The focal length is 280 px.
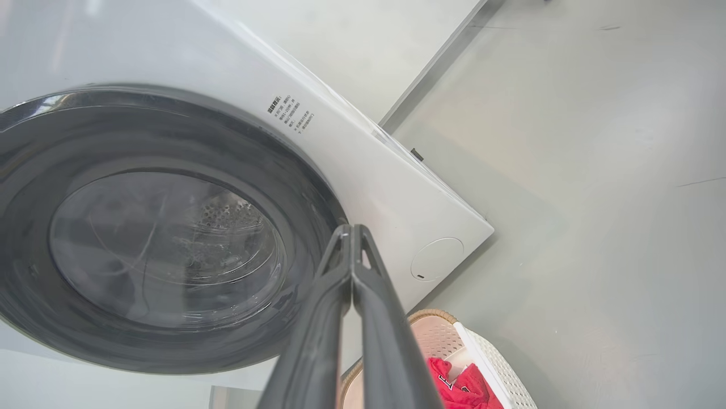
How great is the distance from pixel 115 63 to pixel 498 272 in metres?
0.609

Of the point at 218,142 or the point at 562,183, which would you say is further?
the point at 562,183

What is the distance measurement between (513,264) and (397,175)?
0.953ft

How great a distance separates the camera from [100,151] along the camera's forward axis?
0.272m

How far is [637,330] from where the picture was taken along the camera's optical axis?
1.091ft

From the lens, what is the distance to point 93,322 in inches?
15.64

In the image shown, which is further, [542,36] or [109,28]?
[542,36]

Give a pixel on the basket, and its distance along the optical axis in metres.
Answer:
(482, 353), 0.343 metres

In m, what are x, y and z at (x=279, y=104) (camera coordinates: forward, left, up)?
(0.300, 0.090, 0.109)

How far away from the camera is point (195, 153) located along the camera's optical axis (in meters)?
0.292

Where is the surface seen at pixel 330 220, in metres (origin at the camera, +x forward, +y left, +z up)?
(0.357, 0.041, -0.021)

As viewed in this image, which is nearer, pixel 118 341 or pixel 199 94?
pixel 199 94

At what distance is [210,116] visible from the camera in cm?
26.7

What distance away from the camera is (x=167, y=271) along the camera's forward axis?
0.438 meters

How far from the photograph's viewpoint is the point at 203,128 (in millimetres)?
273

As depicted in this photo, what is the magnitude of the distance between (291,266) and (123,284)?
0.258 metres

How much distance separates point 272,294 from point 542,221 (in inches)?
19.21

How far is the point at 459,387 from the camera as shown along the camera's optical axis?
15.15 inches
